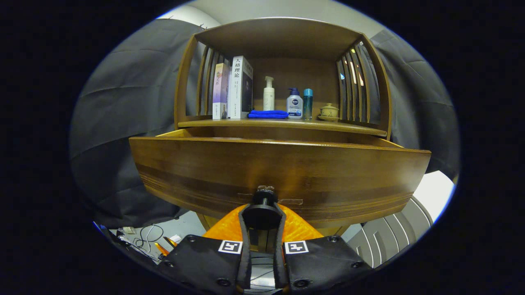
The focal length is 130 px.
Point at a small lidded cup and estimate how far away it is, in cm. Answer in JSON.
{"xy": [329, 111], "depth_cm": 45.4}
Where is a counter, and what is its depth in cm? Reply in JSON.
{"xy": [348, 128], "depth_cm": 24.4}
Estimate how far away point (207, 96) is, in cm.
41.8
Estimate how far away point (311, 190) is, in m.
0.14
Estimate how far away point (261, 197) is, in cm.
13.3
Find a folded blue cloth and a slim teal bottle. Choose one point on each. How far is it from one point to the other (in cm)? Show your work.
Folded blue cloth: at (268, 112), depth ~ 44.1 cm
Slim teal bottle: at (308, 103), depth ~ 46.8 cm
Offset in the image plane ~ 16.6 cm
Depth offset = 46.8 - 44.1 = 2.7 cm
Distance = sqrt(offset in the image plane**2 + depth offset**2) = sqrt(16.6**2 + 2.7**2) = 16.8 cm
